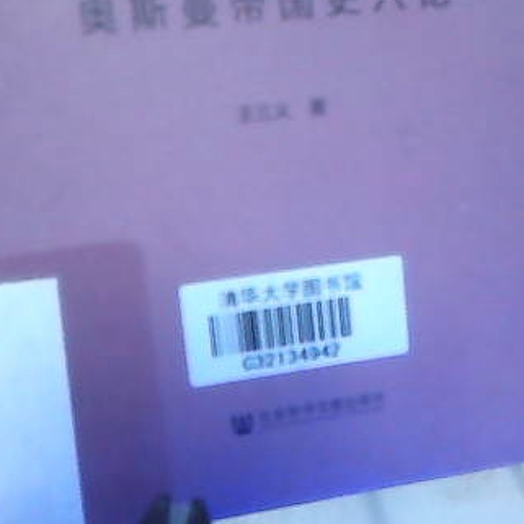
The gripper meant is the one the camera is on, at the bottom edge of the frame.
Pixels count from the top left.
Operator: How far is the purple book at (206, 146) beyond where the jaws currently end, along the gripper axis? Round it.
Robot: 5cm.
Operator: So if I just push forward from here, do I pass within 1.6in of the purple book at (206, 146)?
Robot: Yep.
